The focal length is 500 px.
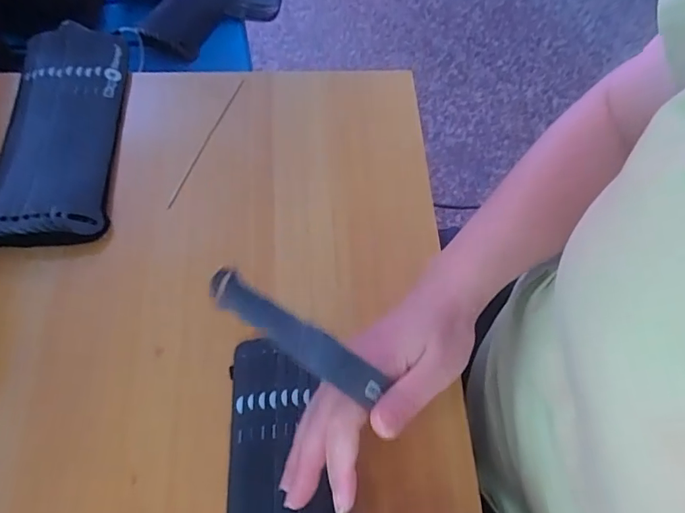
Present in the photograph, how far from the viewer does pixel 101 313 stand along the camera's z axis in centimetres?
37.2

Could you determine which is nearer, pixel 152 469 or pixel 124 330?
pixel 152 469

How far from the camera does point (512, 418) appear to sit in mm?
328

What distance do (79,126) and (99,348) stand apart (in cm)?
20.0

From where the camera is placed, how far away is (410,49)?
141.8cm

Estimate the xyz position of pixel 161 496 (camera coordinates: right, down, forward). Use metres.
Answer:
(-0.115, 0.153, 0.319)

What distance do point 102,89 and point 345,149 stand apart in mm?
227

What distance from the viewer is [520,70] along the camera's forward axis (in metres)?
1.41

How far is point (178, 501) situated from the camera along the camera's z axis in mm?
317

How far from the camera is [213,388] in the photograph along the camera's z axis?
342 millimetres

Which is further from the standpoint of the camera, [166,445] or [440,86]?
[440,86]

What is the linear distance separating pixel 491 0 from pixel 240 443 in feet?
5.97

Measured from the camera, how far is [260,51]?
136.0 cm

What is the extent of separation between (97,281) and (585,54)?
5.368 ft

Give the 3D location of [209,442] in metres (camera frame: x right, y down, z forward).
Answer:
(-0.087, 0.122, 0.329)

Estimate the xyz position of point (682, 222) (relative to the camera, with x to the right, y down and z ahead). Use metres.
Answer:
(0.137, -0.014, 0.197)

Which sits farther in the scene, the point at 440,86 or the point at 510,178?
the point at 440,86

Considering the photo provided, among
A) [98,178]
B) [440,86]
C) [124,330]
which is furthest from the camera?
[440,86]

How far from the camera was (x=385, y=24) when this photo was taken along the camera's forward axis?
151.4 cm

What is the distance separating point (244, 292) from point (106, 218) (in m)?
0.17

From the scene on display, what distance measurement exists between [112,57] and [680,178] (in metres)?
0.47

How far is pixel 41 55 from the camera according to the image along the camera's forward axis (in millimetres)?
470

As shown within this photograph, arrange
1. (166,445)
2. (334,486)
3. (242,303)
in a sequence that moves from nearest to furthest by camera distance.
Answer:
1. (334,486)
2. (242,303)
3. (166,445)
